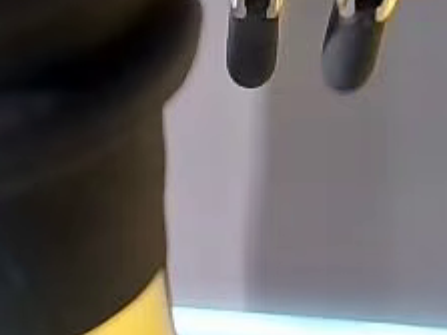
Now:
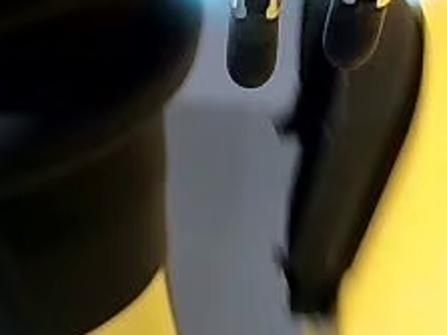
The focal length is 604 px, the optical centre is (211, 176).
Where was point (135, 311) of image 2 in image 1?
on the gripper
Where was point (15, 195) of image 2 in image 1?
on the gripper
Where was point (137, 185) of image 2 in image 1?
on the gripper
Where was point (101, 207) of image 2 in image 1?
on the gripper
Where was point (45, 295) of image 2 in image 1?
on the gripper
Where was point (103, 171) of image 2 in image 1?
on the gripper
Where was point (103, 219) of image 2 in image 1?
on the gripper
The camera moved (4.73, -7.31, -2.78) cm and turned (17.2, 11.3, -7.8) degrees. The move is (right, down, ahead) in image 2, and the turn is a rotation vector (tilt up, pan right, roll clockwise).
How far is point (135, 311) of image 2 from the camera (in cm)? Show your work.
In image 1: it moves with the camera, so can't triangulate
Estimated depth ≈ 8.0 cm
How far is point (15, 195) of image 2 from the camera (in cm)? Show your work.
In image 1: it moves with the camera, so can't triangulate
Estimated depth ≈ 6.1 cm
